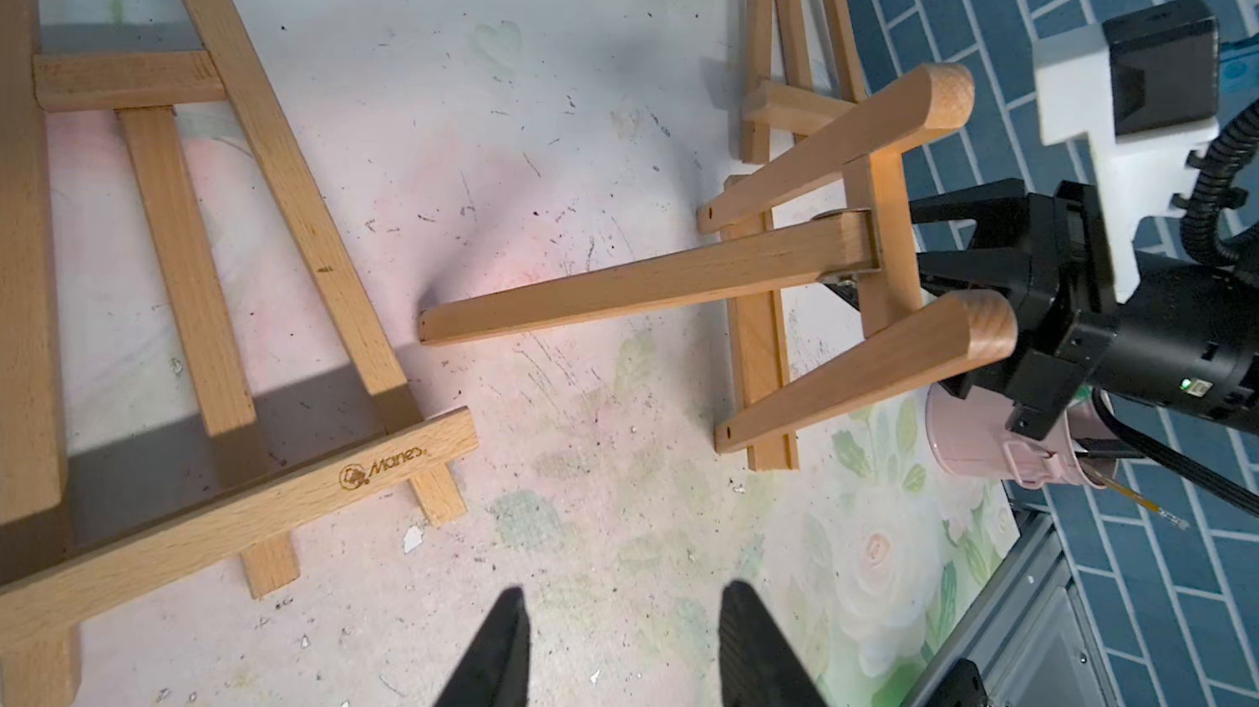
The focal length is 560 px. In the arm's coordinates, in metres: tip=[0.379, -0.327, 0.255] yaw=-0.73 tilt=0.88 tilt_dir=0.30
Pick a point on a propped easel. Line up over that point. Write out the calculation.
Propped easel: at (12, 625)
Where the gripper would land: (398, 489)
Offset right in the image ≈ -0.122 m
Offset up in the image ≈ -0.037 m
Image right, in the arm's axes = (cos(yaw), sin(yaw)) = (cos(-0.73), sin(-0.73)) = (0.745, -0.667)
Image up, in the arm's axes = (-sin(yaw), cos(yaw)) = (0.667, 0.745)
Move = offset right × image right + offset up × image up = -0.122 × (0.745, -0.667) + (-0.037) × (0.667, 0.745) = (-0.116, 0.054) m
New position = tip + move = (0.379, -0.327) + (-0.116, 0.054) = (0.263, -0.273) m
Length of the move = √((-0.116)² + 0.054²) = 0.128 m
Lined up already (within 0.02 m)? 0.128 ≥ 0.02, so no
